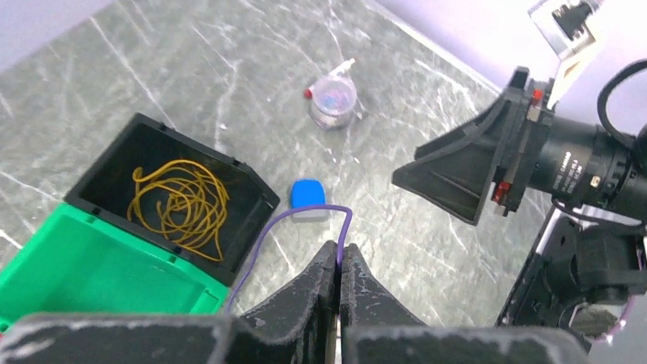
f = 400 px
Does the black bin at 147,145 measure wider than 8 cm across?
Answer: yes
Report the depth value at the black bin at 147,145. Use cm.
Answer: About 45.3 cm from the camera.
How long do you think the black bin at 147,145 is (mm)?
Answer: Somewhere around 182 mm.
